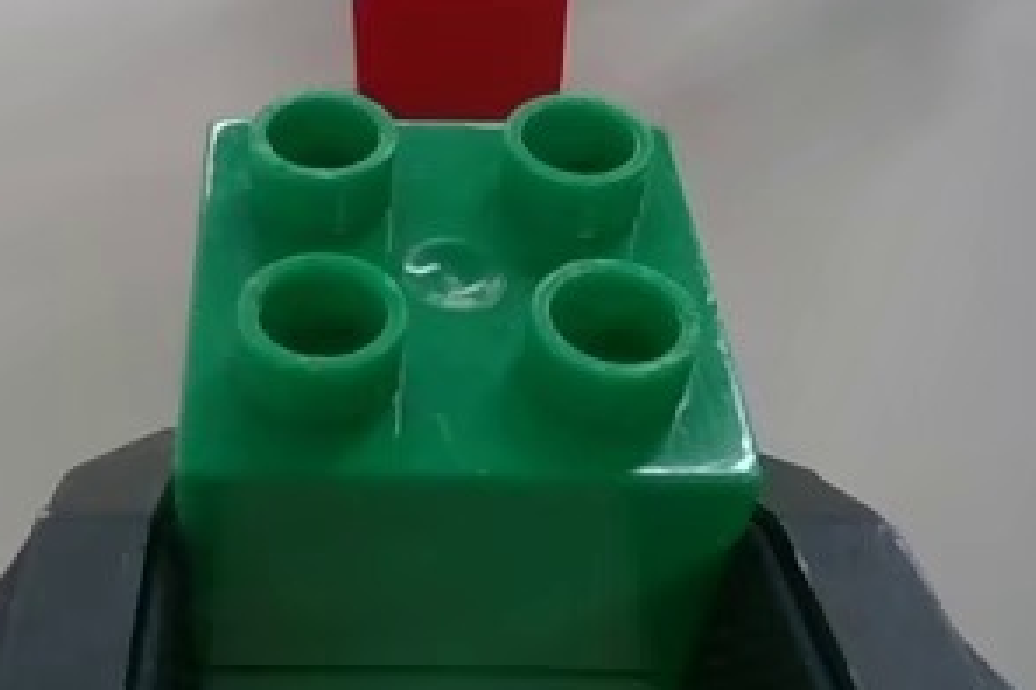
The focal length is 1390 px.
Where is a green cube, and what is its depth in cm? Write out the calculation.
Position in the image: (470, 457)
Edge pixels: (180, 450), (754, 450)
Apparent size = 754 − 180 = 574 px
Physical size ≈ 3.1 cm
Depth = focal length × physical size ÷ apparent size = 1390 × 3.1 ÷ 574 = 7.5 cm
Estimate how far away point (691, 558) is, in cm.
7.7
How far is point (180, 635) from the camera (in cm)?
7.8
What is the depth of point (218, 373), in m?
0.079
